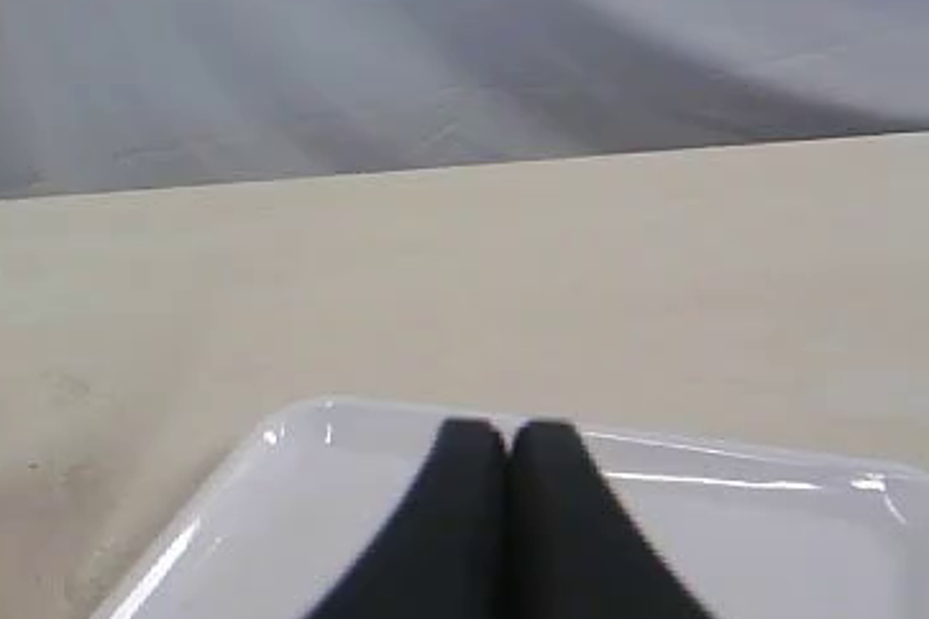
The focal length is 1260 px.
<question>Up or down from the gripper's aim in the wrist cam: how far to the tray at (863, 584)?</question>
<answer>6.7 inches down</answer>
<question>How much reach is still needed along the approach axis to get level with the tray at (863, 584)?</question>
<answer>8.6 inches</answer>
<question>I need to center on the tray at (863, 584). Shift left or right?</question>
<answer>right</answer>
